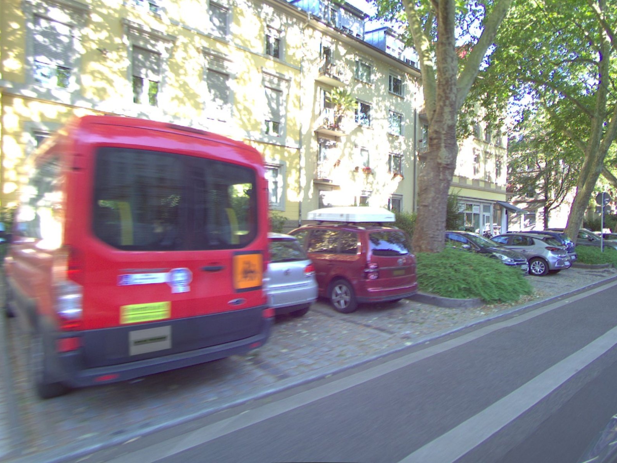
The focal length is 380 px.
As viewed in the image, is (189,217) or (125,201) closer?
(125,201)

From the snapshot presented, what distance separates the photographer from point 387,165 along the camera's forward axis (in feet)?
84.3

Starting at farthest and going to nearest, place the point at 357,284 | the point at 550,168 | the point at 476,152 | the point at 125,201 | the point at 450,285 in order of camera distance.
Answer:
the point at 550,168
the point at 476,152
the point at 450,285
the point at 357,284
the point at 125,201

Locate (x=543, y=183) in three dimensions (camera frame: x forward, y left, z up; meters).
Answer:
(48.06, -30.01, 5.91)

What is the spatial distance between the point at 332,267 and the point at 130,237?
190 inches

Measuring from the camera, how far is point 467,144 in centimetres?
3265

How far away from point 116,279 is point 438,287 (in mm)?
7041

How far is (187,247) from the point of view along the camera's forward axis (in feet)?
11.2

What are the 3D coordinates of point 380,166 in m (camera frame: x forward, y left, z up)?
(25.28, -4.80, 4.12)

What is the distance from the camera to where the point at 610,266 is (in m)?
15.5

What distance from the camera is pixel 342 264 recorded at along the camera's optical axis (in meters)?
7.33

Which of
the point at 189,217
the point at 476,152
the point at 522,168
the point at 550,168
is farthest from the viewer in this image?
the point at 522,168

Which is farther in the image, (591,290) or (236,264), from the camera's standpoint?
(591,290)

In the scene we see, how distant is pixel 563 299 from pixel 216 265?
350 inches

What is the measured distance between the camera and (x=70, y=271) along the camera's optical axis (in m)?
2.98

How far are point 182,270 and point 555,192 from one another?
55245mm

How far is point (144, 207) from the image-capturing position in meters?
3.23

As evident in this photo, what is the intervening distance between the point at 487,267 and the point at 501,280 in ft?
2.06

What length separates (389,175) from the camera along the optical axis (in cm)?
2586

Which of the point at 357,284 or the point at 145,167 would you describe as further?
the point at 357,284

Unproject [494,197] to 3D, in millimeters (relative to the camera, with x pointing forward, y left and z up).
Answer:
(36336, -17926, 3135)

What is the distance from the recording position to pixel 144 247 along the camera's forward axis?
10.6 feet

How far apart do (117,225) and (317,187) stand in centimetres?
1880
